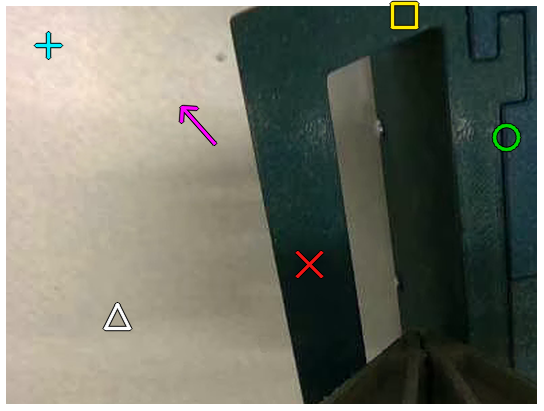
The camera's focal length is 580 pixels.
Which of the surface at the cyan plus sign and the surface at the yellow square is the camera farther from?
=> the surface at the cyan plus sign
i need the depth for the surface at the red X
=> 0.117 metres
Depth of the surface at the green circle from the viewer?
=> 0.109 metres
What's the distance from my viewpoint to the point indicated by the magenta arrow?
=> 0.189 metres
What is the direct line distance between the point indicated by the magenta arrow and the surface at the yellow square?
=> 0.098 metres
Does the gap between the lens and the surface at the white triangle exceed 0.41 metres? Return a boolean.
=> false
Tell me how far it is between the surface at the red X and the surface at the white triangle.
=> 0.111 metres
